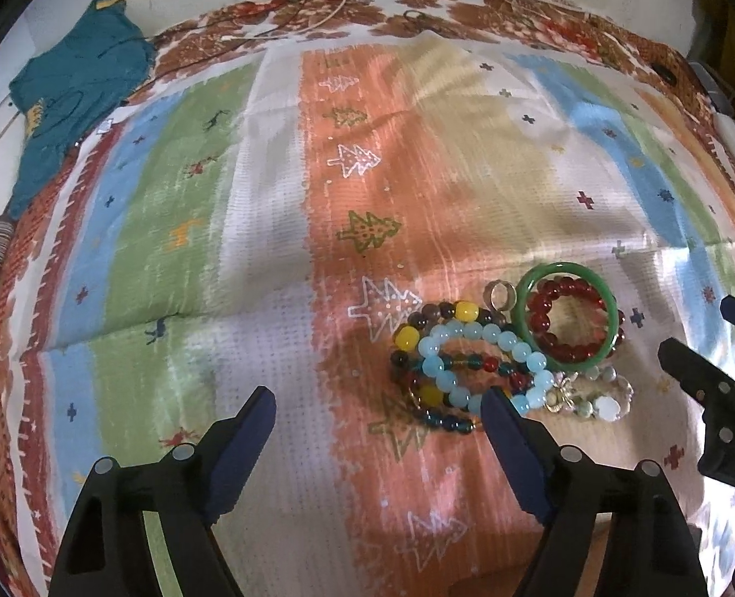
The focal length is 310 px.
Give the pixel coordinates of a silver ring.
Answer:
(500, 297)

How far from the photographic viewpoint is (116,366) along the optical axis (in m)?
0.17

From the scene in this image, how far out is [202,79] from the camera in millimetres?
334

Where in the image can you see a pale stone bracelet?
[605,408]

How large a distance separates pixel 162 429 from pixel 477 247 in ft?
0.77

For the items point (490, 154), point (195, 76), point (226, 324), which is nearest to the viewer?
point (226, 324)

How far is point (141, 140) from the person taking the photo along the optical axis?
28.4cm

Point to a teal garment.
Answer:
(75, 95)

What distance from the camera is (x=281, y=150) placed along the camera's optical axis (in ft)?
0.79

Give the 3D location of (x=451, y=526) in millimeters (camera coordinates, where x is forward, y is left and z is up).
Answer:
(130, -44, -123)

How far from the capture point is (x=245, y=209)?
0.707 feet

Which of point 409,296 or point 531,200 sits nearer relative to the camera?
point 409,296

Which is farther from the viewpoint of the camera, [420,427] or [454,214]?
[454,214]

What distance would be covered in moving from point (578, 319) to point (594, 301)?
2.2 cm

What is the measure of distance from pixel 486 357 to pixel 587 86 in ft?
1.63

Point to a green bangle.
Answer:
(527, 289)

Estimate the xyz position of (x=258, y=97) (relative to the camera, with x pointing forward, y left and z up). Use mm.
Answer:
(281, 125, 228)

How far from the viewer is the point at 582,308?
176 millimetres

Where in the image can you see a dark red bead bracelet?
(564,354)

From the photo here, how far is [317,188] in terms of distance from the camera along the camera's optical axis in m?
0.22

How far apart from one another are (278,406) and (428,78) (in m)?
0.36

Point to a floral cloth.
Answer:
(524, 22)

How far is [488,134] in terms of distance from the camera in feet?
0.80
